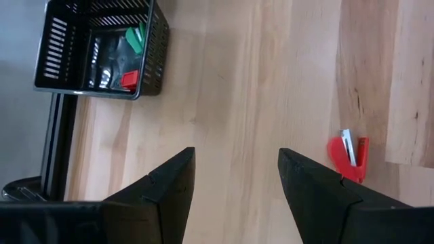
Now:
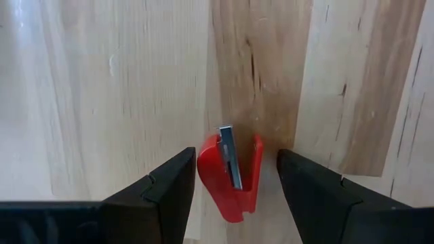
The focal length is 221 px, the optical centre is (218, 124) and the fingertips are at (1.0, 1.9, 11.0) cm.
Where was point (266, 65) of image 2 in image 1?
[366, 101]
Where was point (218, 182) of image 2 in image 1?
[341, 160]
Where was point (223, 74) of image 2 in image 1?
[341, 105]
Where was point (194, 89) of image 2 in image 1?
[324, 113]
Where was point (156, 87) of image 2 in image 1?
[302, 112]
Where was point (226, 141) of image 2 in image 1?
[346, 138]
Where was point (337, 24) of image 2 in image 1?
[407, 81]
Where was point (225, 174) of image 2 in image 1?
[346, 156]
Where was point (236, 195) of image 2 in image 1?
[353, 168]
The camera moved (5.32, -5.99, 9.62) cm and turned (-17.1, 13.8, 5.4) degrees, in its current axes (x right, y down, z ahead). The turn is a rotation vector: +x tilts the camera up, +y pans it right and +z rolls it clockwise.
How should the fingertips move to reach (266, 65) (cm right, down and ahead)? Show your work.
In image 1: (366, 101)
Lens distortion: small
Corrected for the turn = (366, 101) rotated by (17.1, -13.8, -5.4) degrees = (301, 26)
Shift in y = 26 - 65 = -39 px
Pixels from centre = 26 - 124 = -98 px
Depth = (focal length * move down - pixels from centre * move ahead) / shift = (221 * (-5.99) - (-98) * 9.62) / (-39) = (-1323.79 - (-942.76)) / (-39) = -381.03 / (-39) = 9.8 cm
Right of the camera = (x - centre x) * depth / focal length = (266 - 218) * 9.8 / 221 = 2.1 cm
Down from the camera = (y - centre y) * depth / focal length = (65 - 124) * 9.8 / 221 = -2.6 cm
From the fingertips = (right, down, depth) - fingertips = (2.1, -2.6, 9.8) - (1.0, 1.9, 11.0) = (1.1, -4.5, -1.2) cm
If I closed now, would that point be between the fingertips? no
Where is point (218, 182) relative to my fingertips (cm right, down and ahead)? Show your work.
In image 1: (341, 160)
Lens distortion: small
Corrected for the turn = (341, 160) rotated by (17.1, -13.8, -5.4) degrees = (278, 85)
Shift in y = 85 - 182 = -97 px
Pixels from centre = 85 - 124 = -39 px
Depth = (focal length * move down - pixels from centre * move ahead) / shift = (221 * (-5.99) - (-39) * 9.62) / (-97) = (-1323.79 - (-375.18)) / (-97) = -948.61 / (-97) = 9.8 cm
Right of the camera = (x - centre x) * depth / focal length = (218 - 218) * 9.8 / 221 = 0.0 cm
Down from the camera = (y - centre y) * depth / focal length = (182 - 124) * 9.8 / 221 = 2.6 cm
From the fingertips = (right, down, depth) - fingertips = (0.0, 2.6, 9.8) - (1.0, 1.9, 11.0) = (-1.0, 0.7, -1.2) cm
If I closed now, would that point be between the fingertips? yes
